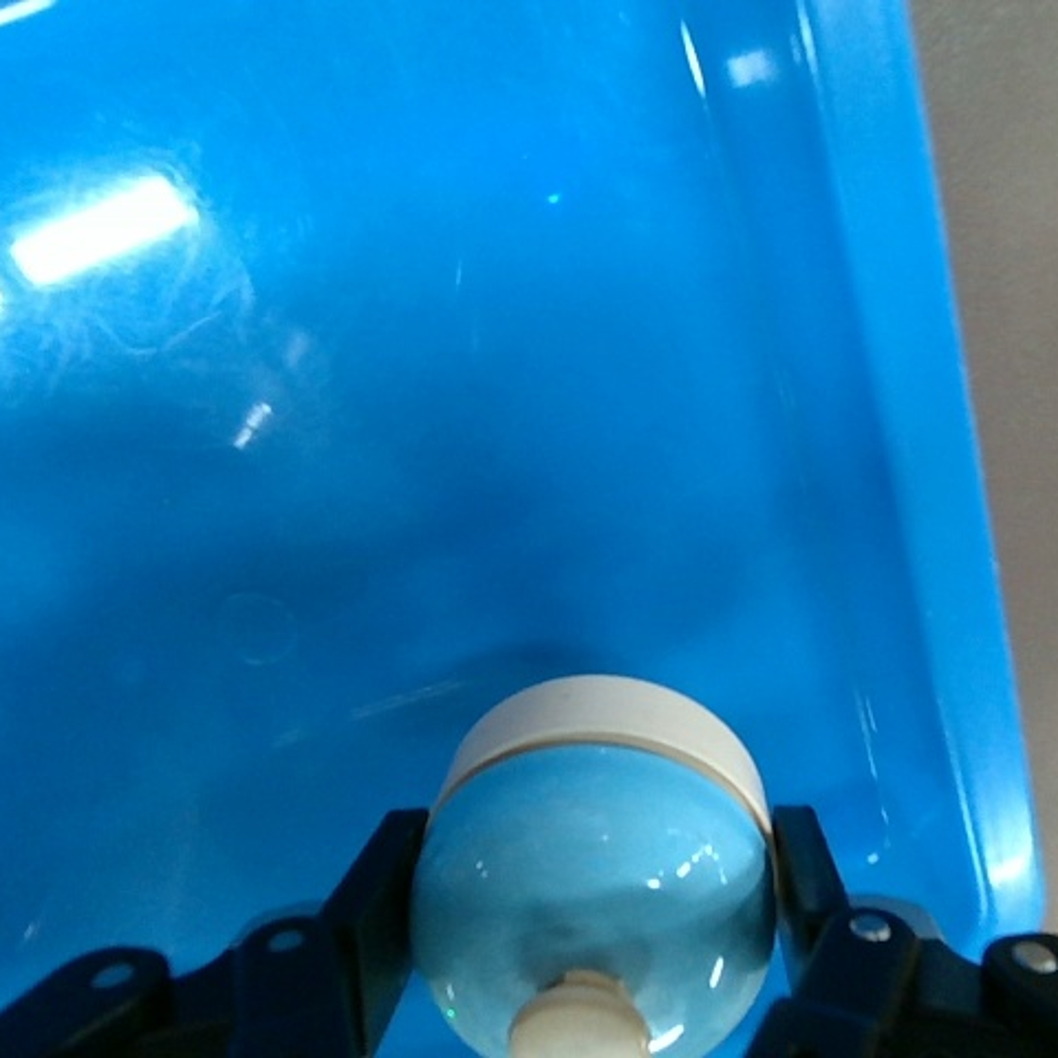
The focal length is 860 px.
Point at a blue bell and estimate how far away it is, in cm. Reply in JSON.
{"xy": [596, 884], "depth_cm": 12.1}
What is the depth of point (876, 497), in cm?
14.5
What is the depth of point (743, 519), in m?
0.169
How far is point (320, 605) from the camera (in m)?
0.171
